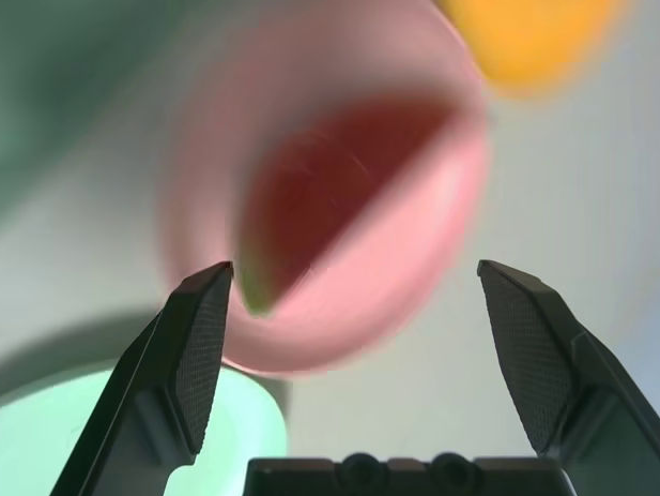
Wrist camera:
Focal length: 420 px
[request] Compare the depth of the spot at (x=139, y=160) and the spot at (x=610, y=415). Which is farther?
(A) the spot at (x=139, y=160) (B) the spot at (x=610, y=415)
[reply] A
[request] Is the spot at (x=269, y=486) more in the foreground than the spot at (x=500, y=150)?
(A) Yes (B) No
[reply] A
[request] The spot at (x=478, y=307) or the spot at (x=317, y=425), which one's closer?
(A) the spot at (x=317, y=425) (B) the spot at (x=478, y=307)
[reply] A
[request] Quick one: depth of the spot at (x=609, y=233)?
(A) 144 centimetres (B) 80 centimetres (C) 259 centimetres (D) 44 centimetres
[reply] D
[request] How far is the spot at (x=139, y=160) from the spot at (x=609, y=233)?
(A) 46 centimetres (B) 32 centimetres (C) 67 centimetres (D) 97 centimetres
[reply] A
